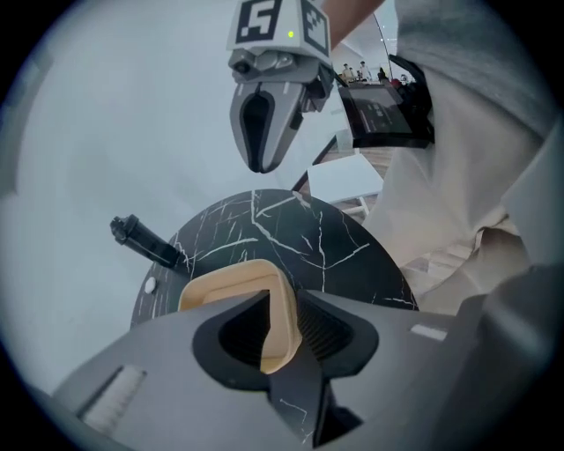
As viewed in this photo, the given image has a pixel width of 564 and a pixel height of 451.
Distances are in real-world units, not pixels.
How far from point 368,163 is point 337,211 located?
0.78 meters

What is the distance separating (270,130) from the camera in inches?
4.89

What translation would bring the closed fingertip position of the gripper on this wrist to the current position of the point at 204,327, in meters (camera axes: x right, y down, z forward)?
(-0.045, -0.004, -0.061)

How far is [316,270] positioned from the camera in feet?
0.60

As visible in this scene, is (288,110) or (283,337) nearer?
(288,110)

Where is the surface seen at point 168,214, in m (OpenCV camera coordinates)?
(-0.659, -0.059, 0.639)

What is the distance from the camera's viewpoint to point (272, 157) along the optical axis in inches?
5.43

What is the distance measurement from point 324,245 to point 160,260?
1.502 ft

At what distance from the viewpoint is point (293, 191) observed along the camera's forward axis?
1.032 feet

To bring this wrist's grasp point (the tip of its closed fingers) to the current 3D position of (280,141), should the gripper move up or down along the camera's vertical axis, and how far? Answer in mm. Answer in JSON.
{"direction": "up", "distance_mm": 143}

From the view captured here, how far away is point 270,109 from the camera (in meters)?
0.12

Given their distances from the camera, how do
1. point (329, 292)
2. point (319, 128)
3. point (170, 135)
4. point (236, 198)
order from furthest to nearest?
1. point (319, 128)
2. point (170, 135)
3. point (236, 198)
4. point (329, 292)

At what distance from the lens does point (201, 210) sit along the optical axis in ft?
2.57

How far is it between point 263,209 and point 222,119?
781 mm

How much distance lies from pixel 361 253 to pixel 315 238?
0.08 m

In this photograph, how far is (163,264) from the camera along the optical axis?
0.33 meters

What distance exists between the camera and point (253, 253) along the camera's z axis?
0.819ft

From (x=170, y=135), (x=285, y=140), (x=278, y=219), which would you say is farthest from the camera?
(x=170, y=135)

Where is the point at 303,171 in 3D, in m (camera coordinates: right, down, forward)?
(0.242, -0.591, 1.401)

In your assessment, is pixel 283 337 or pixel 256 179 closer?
pixel 283 337

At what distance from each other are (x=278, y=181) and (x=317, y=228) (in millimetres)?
1046

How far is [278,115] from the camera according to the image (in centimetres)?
11.5

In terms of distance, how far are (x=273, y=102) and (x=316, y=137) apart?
5.242 feet

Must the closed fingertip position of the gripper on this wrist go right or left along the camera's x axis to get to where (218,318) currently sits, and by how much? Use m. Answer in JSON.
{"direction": "left", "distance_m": 0.041}

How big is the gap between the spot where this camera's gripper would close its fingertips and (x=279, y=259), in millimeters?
110

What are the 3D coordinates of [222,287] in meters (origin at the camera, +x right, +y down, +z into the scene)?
(-0.090, 0.096, 0.182)

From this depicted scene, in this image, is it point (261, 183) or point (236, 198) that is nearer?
point (236, 198)
